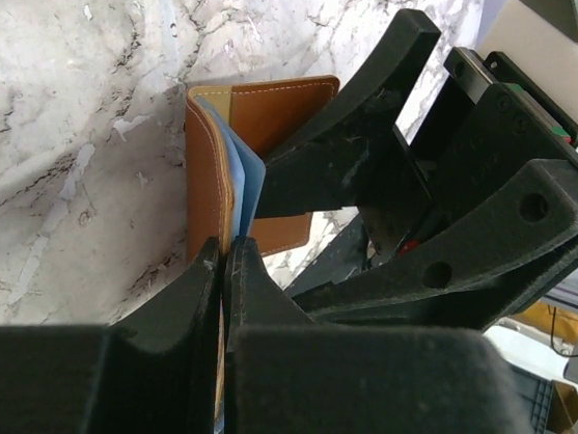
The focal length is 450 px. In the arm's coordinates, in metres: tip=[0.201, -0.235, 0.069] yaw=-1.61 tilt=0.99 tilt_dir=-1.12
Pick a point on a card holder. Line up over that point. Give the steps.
Card holder: at (266, 109)
Where the gripper would land: (109, 195)
Error right in the image ≈ 0.068 m
Error up in the image ≈ 0.025 m
Image right, in the arm's axes = (cos(yaw), sin(yaw)) = (cos(-1.61), sin(-1.61)) = (-0.039, -0.999)
Image up, in the arm's axes = (-sin(yaw), cos(yaw)) = (0.999, -0.039)
Move = error right × image right + error up × image up = 0.068 × (-0.039, -0.999) + 0.025 × (0.999, -0.039) = (0.022, -0.069) m
New position = tip + move = (0.201, -0.235) + (0.022, -0.069) = (0.223, -0.304) m
Distance to move = √(0.022² + (-0.069)²) = 0.072 m
Lined up already (within 0.02 m)? 0.072 ≥ 0.02, so no
